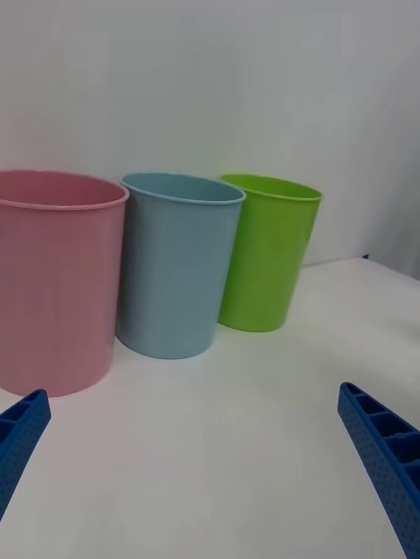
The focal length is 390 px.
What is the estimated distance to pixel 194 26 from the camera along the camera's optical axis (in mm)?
539

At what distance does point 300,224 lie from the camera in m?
0.58

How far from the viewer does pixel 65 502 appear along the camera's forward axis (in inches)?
12.61

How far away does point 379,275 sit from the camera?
96.2 cm

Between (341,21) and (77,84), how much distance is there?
0.50 meters

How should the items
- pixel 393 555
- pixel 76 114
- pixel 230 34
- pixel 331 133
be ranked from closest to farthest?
pixel 393 555, pixel 76 114, pixel 230 34, pixel 331 133

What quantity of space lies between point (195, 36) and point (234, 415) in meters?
0.51

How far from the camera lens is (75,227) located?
1.209 ft

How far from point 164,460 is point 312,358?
0.29m

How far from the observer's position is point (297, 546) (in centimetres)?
31.9

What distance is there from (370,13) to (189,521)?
0.87 m

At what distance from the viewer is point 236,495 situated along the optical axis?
35.4 centimetres

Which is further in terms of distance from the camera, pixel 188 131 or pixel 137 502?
pixel 188 131

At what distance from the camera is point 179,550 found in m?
0.30

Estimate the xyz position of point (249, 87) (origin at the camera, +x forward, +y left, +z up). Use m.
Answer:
(0.638, -0.063, 0.311)

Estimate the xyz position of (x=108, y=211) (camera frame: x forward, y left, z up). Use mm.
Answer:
(390, 101, 68)

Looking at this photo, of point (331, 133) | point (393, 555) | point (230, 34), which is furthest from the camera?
point (331, 133)

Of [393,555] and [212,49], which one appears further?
[212,49]

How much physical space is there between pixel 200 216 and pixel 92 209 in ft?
0.44

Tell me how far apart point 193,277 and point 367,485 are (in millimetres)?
294

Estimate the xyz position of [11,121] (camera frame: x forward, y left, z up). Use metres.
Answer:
(0.452, 0.233, 0.185)

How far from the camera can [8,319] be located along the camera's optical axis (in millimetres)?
390
